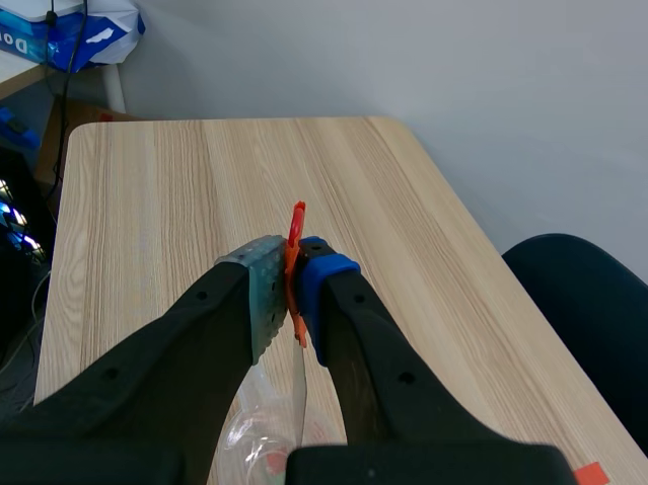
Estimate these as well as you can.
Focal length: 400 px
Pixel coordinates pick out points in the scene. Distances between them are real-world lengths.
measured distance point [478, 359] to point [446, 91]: 49.8 cm
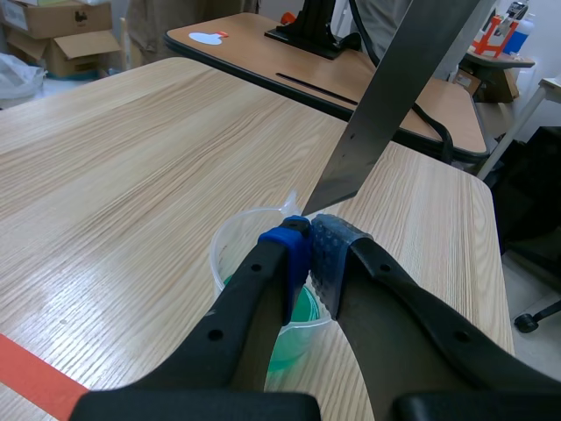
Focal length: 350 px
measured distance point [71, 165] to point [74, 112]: 11.2 cm
